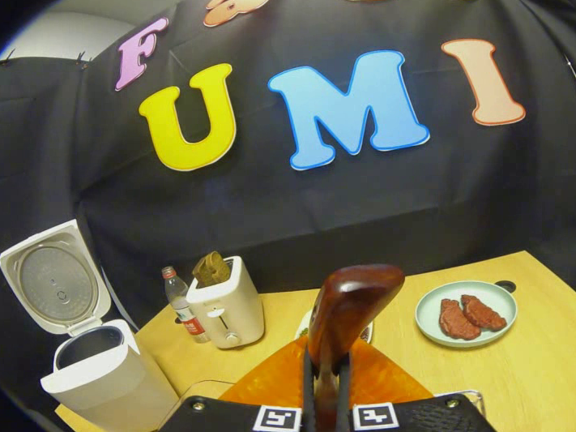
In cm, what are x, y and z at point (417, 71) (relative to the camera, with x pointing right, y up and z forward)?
(30.4, 41.6, 49.6)

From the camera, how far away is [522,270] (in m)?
0.405

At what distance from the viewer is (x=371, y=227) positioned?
0.613 metres

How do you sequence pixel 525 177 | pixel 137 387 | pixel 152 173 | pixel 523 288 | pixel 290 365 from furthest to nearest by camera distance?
1. pixel 152 173
2. pixel 525 177
3. pixel 523 288
4. pixel 137 387
5. pixel 290 365

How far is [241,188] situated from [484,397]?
0.721 m

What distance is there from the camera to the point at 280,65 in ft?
1.927

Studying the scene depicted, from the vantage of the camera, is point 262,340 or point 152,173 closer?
point 262,340

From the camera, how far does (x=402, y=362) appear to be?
335mm

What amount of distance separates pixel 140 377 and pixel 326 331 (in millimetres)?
354

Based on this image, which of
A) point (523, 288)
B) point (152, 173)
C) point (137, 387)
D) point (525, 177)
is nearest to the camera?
point (137, 387)

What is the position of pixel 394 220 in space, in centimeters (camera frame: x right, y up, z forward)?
(25.7, -1.2, 59.3)

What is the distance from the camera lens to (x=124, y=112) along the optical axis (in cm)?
73.3

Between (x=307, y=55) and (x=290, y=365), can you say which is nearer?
(x=290, y=365)

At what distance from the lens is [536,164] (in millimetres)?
426

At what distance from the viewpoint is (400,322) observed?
43.9 cm

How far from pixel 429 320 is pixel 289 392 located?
442mm

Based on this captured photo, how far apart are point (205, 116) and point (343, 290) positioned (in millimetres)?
728

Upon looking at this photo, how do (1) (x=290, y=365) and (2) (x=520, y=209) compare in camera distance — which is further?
(2) (x=520, y=209)

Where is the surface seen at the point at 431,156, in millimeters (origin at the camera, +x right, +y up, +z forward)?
(333, 163, 534)

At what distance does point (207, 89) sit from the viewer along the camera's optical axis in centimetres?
63.7

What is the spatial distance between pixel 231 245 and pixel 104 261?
67.4 cm

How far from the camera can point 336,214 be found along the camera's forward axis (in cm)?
63.2

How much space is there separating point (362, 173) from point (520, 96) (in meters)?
0.522
